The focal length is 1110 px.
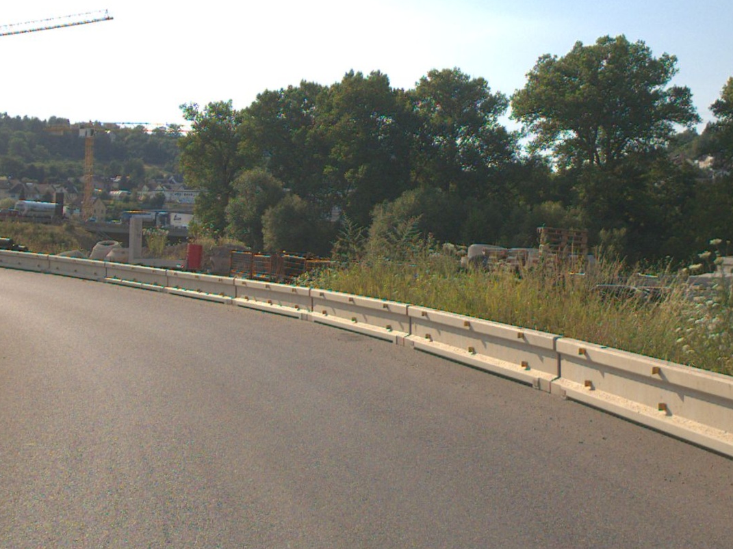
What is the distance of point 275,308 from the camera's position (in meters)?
19.5

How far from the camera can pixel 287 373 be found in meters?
11.7

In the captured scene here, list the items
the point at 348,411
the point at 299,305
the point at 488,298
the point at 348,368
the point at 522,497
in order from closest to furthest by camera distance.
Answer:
the point at 522,497 < the point at 348,411 < the point at 348,368 < the point at 488,298 < the point at 299,305

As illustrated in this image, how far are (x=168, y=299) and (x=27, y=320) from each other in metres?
4.87

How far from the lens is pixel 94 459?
7.45 m

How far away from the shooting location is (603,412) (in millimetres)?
9311

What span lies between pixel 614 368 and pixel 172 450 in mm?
3880

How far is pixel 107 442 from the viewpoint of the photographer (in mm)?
8003

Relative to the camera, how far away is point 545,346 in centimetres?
1085

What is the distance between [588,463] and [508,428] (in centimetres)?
122

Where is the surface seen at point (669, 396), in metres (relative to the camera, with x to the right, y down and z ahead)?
(2.29, 0.88, 8.49)

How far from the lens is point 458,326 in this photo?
42.1 ft

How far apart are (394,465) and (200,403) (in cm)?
304

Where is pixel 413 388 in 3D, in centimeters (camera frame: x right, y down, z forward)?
(44, 103, 1055)

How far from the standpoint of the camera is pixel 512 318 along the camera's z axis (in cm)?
1256

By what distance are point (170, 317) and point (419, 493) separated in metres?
12.6

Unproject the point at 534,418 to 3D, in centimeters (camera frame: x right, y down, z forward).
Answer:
(135, 110, 896)

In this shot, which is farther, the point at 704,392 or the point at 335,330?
the point at 335,330

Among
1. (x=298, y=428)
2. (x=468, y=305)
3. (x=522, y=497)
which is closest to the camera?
(x=522, y=497)

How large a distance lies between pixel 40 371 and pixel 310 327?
5.52 metres

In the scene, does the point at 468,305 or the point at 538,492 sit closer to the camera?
the point at 538,492

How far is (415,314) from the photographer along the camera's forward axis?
14182mm

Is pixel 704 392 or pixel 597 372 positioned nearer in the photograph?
pixel 704 392
